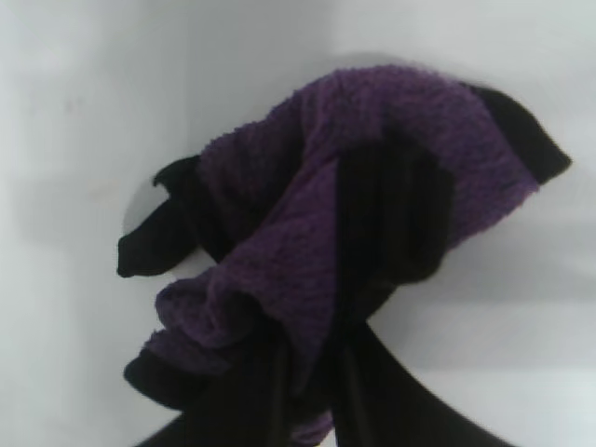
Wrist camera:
What distance separates point (316,400) from the camera? (Unit: m) -> 0.105 m
What's the camera's distance to point (22,203)? (Unit: m) -> 0.163 m
What's the depth of point (347,47) in this frame? (Unit: m) -> 0.119 m
Between point (184,160) and point (554,221), which is nearer the lens? -> Point (554,221)
Tell me how far into the scene point (426,185) sits, measured from the camera. (Unit: m) -> 0.109 m
Are the camera and point (440,117) separated by more than 0.068 m? Return a boolean. -> True
